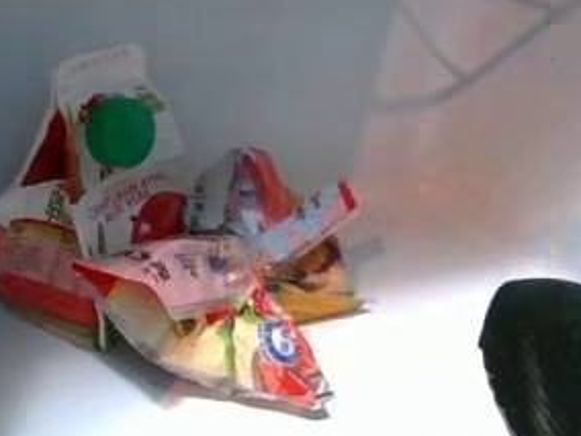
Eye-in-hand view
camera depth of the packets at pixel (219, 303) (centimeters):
32.2
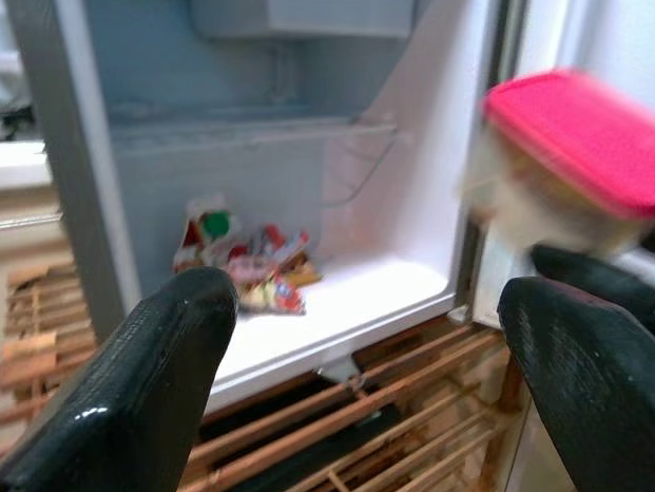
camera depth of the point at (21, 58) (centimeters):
22.1
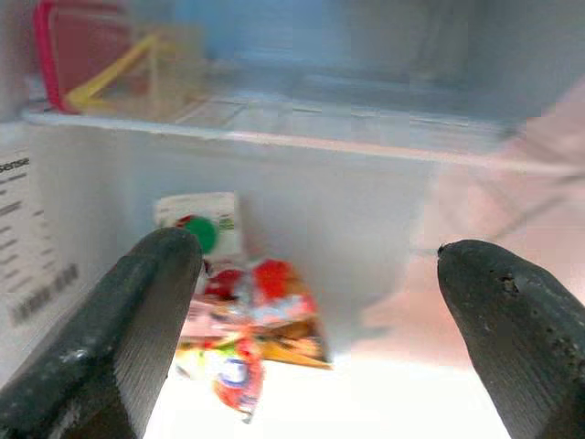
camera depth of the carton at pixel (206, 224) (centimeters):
29.2
